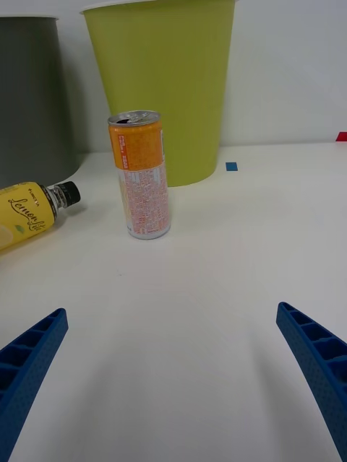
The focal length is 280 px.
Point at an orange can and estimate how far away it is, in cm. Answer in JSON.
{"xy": [142, 175], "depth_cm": 28.3}
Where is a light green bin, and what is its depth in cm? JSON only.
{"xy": [168, 79], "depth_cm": 34.5}
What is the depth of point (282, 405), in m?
0.179
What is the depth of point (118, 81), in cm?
35.9
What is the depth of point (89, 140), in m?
0.589
